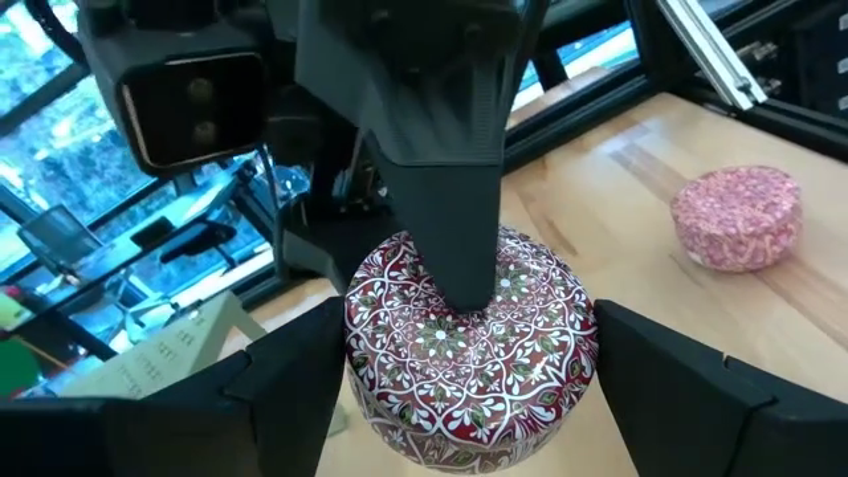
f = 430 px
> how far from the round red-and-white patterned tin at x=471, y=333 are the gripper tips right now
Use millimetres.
about 15 millimetres
